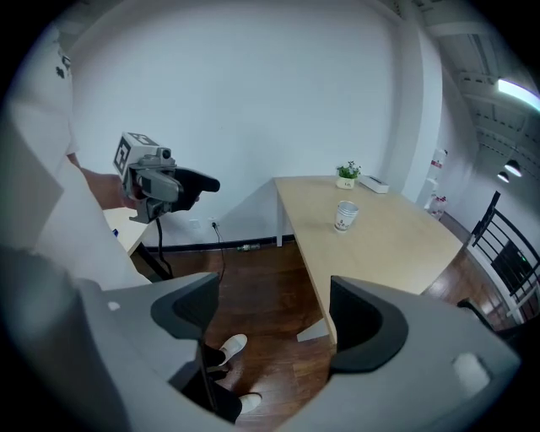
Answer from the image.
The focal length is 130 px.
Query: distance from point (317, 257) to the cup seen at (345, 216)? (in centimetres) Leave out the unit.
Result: 17.8
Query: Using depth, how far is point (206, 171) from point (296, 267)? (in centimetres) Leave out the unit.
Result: 115.2
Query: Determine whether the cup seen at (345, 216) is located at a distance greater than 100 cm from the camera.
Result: No
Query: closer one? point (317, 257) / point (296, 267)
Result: point (317, 257)
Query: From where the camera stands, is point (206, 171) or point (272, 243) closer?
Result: point (206, 171)
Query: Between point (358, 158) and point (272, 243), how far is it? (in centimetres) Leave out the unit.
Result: 120.3
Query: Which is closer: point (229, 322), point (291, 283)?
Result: point (229, 322)
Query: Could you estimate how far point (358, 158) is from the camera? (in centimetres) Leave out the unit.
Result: 95.0
